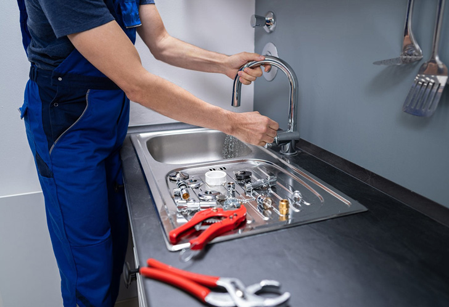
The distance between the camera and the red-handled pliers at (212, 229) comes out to 99.1cm.
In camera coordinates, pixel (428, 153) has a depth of 108.6cm.
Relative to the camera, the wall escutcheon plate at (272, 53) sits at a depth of 163.5cm.
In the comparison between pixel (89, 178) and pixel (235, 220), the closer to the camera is pixel (235, 220).
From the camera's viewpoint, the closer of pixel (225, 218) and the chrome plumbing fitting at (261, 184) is pixel (225, 218).
